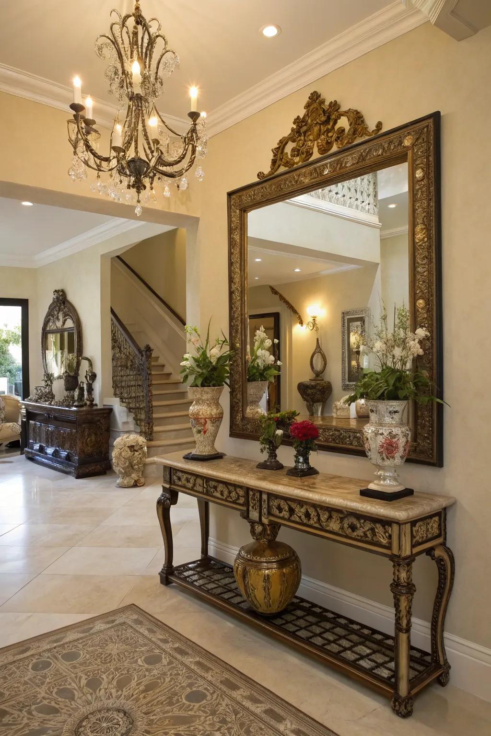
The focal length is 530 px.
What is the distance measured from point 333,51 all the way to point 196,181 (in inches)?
56.1

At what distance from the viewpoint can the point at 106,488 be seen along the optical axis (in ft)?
20.9

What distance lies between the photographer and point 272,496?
2734 mm

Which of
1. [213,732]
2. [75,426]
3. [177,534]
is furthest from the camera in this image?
[75,426]

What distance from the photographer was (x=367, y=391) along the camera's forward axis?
2.48 meters

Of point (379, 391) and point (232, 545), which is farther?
point (232, 545)

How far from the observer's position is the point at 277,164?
3.25 m

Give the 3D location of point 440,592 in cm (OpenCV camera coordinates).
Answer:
(88, 102, 240)

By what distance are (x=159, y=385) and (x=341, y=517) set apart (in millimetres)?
6132

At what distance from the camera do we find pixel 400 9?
2551 mm

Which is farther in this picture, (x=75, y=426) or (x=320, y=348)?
(x=75, y=426)

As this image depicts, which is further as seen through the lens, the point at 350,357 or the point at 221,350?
the point at 221,350

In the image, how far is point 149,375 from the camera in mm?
6852

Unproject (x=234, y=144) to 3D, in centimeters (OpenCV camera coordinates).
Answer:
(-8, -153, 363)

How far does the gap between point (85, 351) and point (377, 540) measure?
6.30 meters

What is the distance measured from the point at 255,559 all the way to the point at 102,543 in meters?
2.05

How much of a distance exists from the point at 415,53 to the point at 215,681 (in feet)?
10.3

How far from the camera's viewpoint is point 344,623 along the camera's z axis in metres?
2.85

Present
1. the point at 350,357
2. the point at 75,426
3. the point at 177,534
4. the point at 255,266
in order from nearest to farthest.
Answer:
the point at 350,357 < the point at 255,266 < the point at 177,534 < the point at 75,426

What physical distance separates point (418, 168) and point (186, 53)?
4.77 ft

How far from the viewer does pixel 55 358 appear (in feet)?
28.0

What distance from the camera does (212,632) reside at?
2.92 m

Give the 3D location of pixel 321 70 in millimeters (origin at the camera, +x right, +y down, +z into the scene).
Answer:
(427, -1683, 2990)
